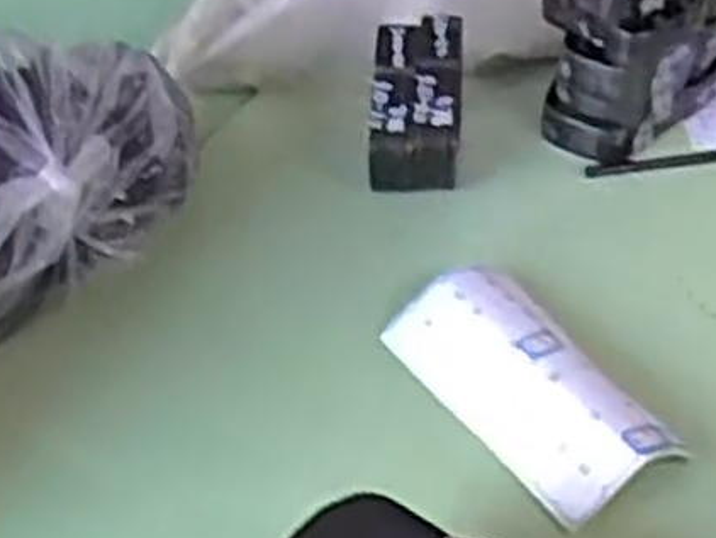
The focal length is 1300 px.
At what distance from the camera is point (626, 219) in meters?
0.974

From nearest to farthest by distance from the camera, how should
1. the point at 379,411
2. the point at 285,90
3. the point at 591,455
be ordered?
the point at 591,455 < the point at 379,411 < the point at 285,90

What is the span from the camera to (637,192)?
3.265 feet

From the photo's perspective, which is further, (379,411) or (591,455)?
(379,411)

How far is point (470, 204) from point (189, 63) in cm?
28.9

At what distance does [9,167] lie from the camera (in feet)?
2.686

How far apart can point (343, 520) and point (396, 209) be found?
33.1 centimetres

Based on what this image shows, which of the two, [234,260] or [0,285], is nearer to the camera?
[0,285]

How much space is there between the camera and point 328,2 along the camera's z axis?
3.408ft

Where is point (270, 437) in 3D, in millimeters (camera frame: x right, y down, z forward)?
(-58, 110, 854)

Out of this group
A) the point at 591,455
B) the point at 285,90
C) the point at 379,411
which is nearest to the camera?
the point at 591,455

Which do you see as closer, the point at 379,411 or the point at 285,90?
the point at 379,411

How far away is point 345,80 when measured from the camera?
1.080 meters

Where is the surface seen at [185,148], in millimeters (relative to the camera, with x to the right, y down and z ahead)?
(-127, -89, 953)

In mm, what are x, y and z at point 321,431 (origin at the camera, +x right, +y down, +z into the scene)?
(-24, 107, 855)

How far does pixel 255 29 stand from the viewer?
1.061 meters

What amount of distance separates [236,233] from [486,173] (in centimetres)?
21.7

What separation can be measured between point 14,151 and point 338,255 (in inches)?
10.00

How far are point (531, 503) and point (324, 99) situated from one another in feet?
1.367

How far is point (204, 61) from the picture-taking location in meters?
1.087

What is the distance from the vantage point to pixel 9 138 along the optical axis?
0.817 m

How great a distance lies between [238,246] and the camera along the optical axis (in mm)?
958

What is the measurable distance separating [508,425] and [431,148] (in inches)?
9.30
